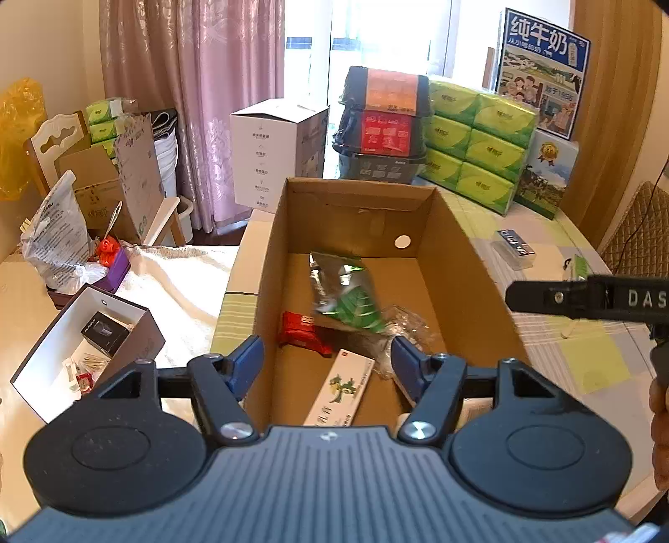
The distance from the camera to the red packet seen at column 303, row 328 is 13.5 in.
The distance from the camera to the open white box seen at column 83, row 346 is 22.6 in.
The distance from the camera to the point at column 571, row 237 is 23.2 in.
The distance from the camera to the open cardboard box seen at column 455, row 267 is 13.7 in.
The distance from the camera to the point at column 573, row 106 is 19.4 in.
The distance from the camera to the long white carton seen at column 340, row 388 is 11.3 in.
